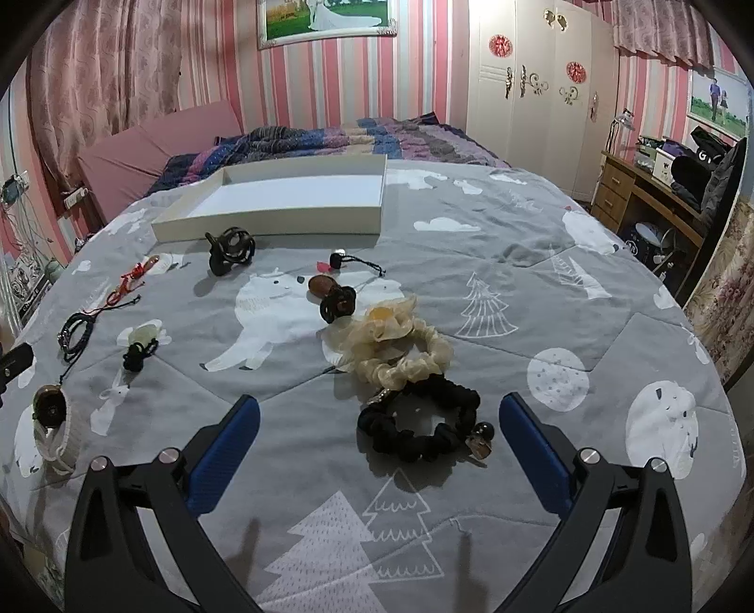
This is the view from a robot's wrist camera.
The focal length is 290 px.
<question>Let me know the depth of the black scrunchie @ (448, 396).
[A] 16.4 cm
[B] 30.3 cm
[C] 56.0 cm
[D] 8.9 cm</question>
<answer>[A] 16.4 cm</answer>
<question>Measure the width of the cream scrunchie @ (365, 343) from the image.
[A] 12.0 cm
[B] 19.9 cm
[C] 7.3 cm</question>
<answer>[C] 7.3 cm</answer>
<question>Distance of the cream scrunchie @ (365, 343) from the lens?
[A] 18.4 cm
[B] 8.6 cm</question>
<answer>[A] 18.4 cm</answer>
